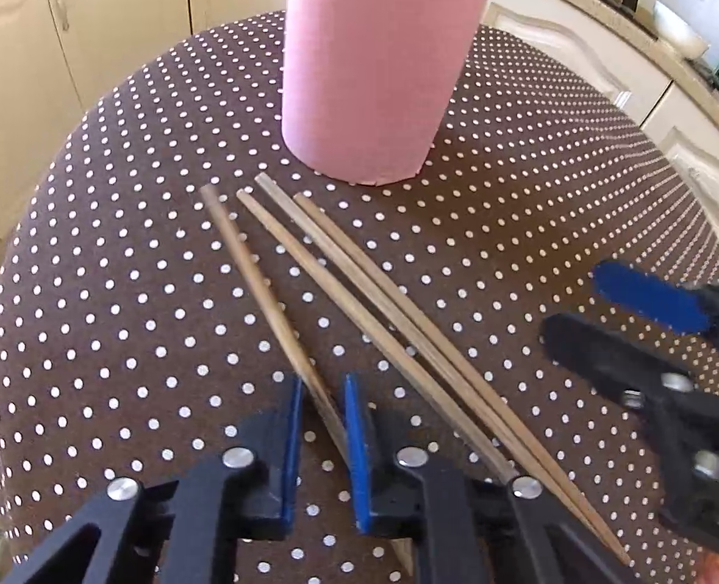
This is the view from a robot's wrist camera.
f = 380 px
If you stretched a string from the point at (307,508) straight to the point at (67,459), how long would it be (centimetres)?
9.2cm.
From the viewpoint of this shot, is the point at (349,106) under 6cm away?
No.
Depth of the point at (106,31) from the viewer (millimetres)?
646mm.
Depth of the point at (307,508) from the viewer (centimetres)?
11.1cm.
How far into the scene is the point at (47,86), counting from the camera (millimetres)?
596mm.
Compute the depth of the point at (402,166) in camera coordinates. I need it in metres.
0.170m.
